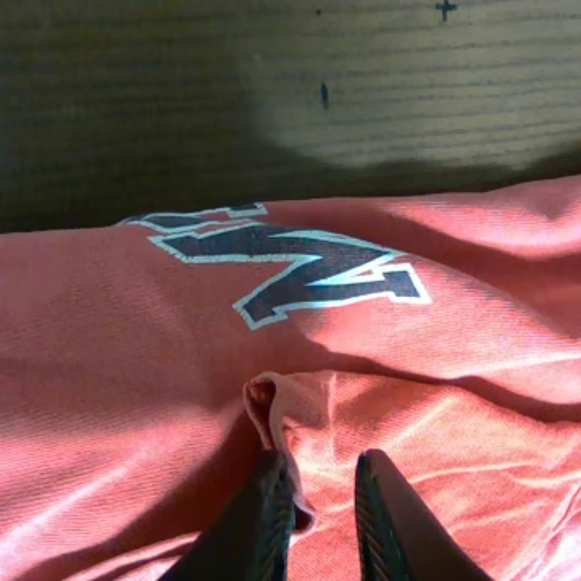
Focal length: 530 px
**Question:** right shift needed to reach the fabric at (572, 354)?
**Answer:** Yes.

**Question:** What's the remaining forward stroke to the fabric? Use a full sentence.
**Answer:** The forward distance from the fingertips along the gripper's pointing direction to the fabric is 4.6 cm.

